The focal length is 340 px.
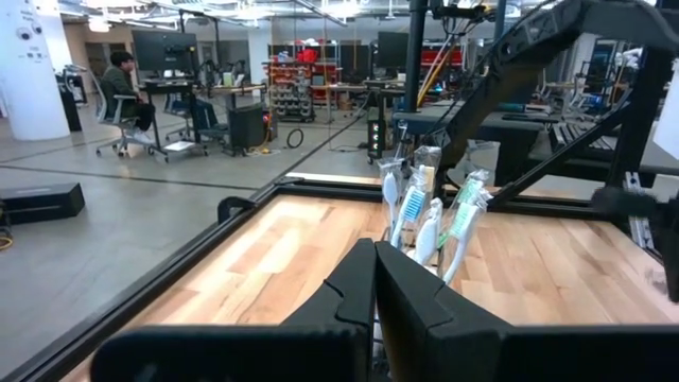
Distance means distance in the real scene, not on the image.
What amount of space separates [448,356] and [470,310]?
0.01 meters

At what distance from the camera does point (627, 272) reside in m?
0.48

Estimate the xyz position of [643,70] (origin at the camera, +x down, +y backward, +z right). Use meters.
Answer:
(-0.201, -0.554, 0.491)

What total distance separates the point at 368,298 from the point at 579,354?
0.125 feet

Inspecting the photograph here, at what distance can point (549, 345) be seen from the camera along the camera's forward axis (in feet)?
0.12

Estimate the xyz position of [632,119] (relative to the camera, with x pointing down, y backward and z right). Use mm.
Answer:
(-127, -580, 497)

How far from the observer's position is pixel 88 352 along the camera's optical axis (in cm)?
34.9

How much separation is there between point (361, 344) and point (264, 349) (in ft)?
0.03

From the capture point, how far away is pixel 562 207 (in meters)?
0.64

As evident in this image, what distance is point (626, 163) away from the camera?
1.986 feet

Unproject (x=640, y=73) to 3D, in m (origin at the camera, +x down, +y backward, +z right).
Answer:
(-0.197, -0.557, 0.489)

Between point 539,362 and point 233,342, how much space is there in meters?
0.03

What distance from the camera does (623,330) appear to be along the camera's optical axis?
35 mm

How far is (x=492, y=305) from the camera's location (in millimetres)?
436

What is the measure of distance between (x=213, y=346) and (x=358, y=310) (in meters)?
0.03

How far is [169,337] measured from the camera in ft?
0.12

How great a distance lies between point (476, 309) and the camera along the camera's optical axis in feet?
0.21
